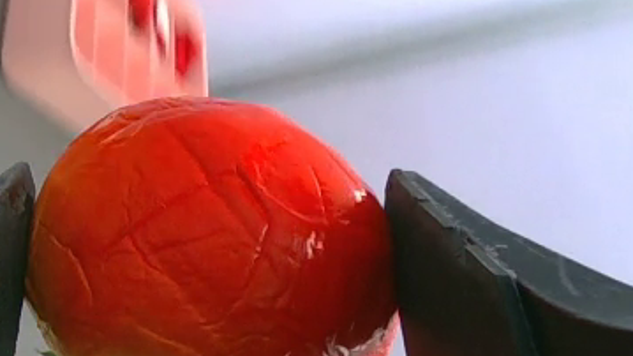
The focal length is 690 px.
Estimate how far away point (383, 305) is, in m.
0.13
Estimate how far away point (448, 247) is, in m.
0.11
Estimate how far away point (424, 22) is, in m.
0.93
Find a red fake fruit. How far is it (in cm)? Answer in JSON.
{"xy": [215, 268], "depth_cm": 11.6}
